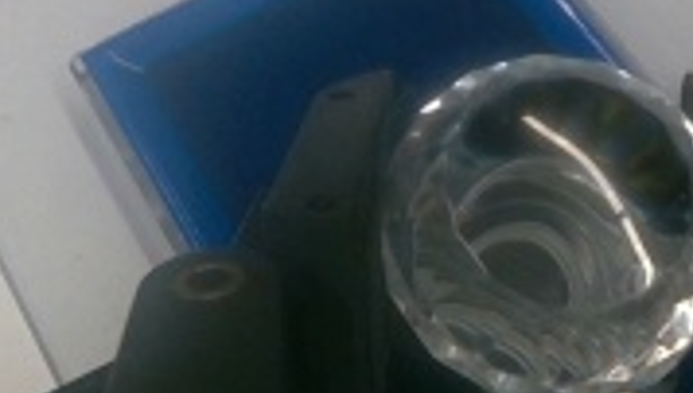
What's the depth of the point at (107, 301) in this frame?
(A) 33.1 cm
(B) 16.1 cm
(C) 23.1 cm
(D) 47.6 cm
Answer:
B
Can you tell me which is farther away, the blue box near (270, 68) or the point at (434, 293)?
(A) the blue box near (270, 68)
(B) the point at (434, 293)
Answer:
A
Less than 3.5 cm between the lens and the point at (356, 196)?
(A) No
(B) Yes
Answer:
A
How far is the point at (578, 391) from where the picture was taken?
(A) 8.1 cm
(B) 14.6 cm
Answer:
A
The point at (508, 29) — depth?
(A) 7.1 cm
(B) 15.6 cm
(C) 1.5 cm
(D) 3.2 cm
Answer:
B
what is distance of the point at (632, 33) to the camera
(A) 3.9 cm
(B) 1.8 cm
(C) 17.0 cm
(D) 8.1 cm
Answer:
C
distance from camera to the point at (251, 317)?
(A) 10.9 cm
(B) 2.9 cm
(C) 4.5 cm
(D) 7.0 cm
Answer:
D
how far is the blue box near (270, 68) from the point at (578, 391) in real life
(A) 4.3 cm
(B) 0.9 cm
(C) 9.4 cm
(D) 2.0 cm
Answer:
C
